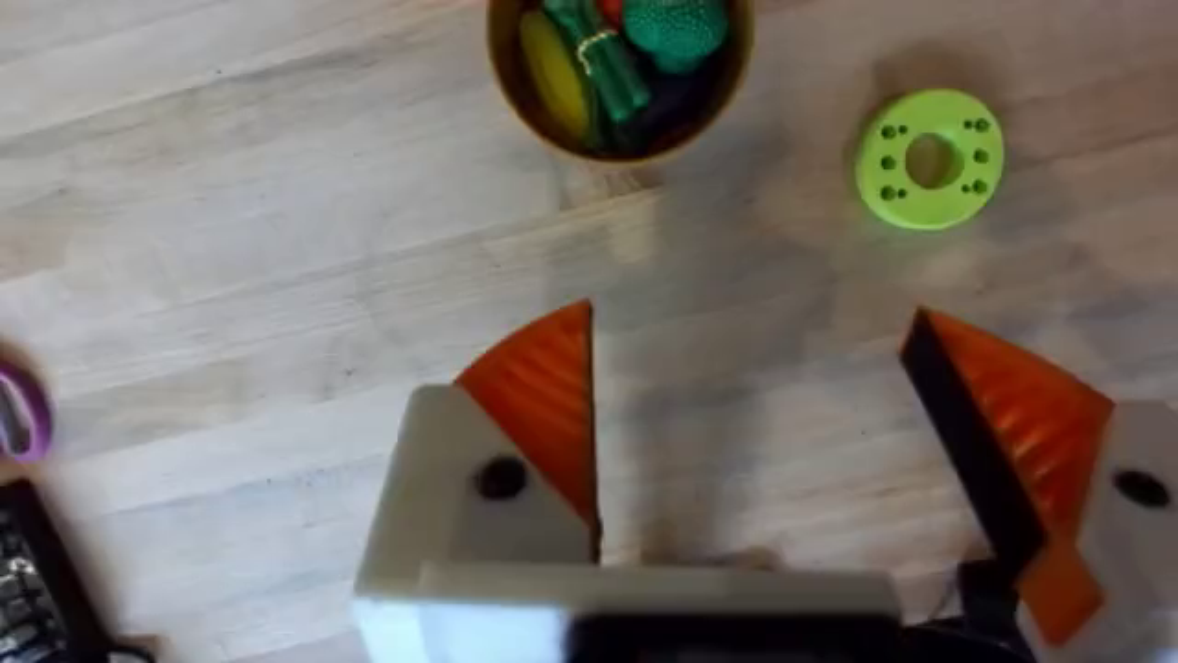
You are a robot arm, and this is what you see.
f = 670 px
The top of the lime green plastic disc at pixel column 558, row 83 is 71 millimetres above the table.
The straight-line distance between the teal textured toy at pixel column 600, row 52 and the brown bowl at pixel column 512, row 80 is 55 millimetres.
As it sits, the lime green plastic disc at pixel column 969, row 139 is 23 millimetres tall.
